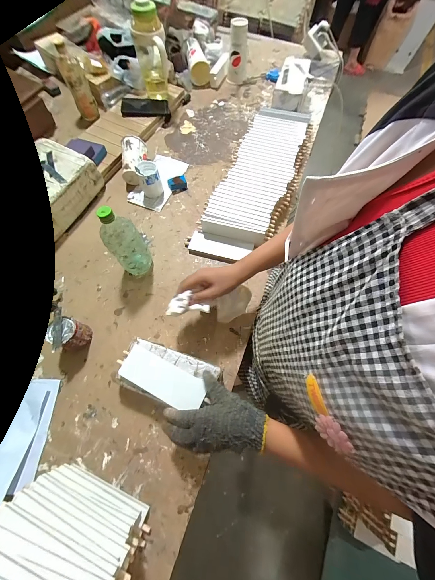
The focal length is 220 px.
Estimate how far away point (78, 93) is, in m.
0.777
